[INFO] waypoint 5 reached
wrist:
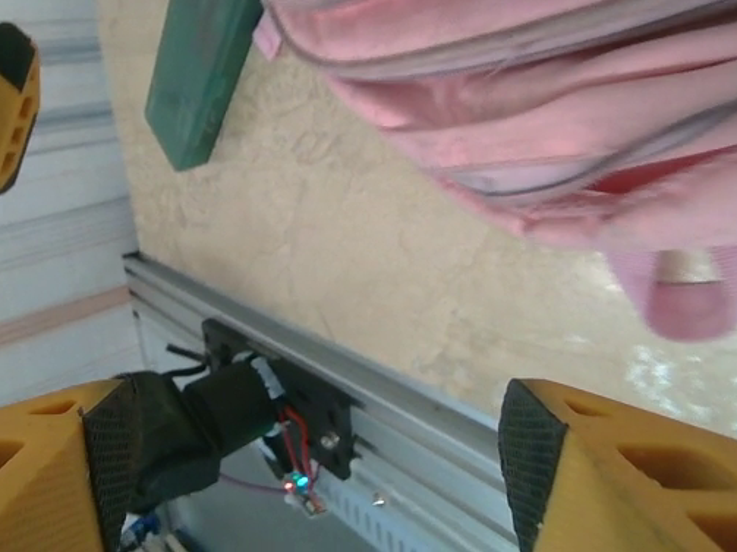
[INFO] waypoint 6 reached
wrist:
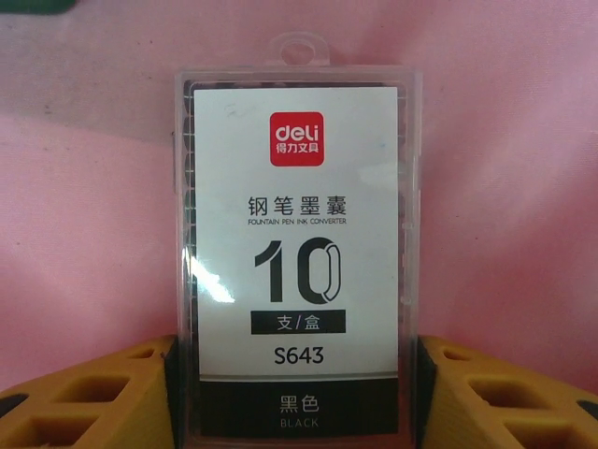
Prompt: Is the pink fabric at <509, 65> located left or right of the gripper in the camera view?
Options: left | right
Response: right

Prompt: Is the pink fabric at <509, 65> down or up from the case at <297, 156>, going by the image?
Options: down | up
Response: up

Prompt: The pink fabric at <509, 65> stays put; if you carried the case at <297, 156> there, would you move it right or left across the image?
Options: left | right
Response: right

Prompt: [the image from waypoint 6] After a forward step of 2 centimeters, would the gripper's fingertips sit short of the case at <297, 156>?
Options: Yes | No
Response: No

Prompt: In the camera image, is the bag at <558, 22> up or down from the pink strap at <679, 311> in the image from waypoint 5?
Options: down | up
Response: up

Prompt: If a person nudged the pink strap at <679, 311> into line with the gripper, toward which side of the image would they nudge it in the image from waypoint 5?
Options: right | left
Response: left

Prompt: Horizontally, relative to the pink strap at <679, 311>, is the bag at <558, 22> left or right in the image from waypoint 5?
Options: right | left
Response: left

